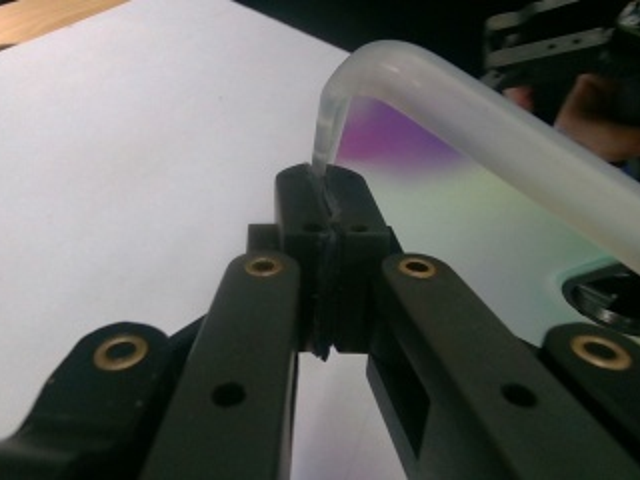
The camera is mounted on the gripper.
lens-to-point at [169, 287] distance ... 25 centimetres
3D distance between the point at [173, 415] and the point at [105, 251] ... 23 centimetres
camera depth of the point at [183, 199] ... 30 centimetres
